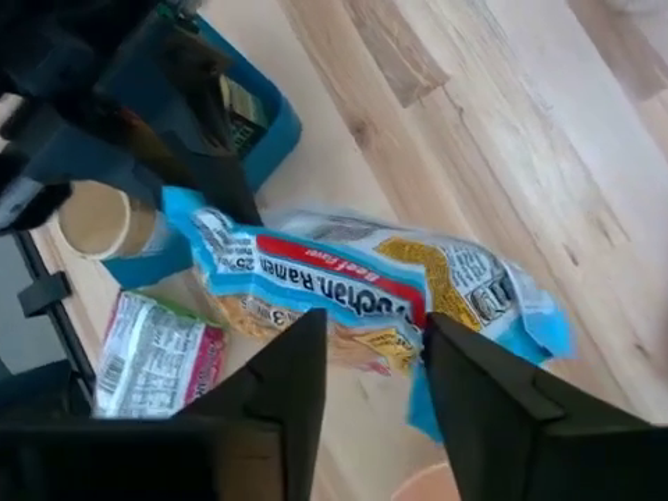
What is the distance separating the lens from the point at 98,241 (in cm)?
28.7

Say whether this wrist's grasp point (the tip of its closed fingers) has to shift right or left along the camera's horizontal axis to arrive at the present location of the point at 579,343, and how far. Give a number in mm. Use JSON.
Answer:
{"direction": "right", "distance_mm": 162}

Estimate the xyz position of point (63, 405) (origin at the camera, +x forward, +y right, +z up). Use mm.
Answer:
(411, -248, -142)

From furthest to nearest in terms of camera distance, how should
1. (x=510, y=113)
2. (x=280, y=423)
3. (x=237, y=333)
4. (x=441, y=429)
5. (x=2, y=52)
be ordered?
(x=237, y=333) > (x=510, y=113) > (x=2, y=52) > (x=441, y=429) > (x=280, y=423)

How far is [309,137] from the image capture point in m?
0.365

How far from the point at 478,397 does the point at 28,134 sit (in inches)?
6.65

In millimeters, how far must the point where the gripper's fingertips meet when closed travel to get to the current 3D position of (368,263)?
18

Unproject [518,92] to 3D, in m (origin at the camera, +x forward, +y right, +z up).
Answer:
(0.322, 0.132, 0.113)

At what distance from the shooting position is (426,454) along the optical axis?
0.345m

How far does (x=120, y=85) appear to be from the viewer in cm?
14.7

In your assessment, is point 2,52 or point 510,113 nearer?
point 2,52

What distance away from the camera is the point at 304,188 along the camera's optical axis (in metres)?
0.367

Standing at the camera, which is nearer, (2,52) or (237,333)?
(2,52)

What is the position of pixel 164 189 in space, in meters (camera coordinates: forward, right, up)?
(0.168, -0.063, 0.022)

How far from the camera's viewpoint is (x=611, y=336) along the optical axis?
1.016 ft

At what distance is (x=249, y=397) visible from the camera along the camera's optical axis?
63 mm

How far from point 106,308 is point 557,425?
43.8 cm

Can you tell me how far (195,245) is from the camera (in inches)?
6.15

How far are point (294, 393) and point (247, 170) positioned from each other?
0.898 ft

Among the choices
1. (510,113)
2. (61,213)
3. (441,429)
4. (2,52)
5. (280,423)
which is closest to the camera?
(280,423)

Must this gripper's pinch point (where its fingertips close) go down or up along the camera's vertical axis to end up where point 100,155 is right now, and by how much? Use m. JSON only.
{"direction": "up", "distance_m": 0.053}

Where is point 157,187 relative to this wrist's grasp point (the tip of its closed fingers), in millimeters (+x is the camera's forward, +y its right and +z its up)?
(61, -77, 43)

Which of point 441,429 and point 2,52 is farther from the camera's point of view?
point 2,52

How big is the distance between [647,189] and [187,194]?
0.299 meters

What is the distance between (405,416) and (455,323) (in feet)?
0.913

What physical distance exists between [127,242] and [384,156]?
19.4 centimetres

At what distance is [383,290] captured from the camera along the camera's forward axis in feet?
0.365
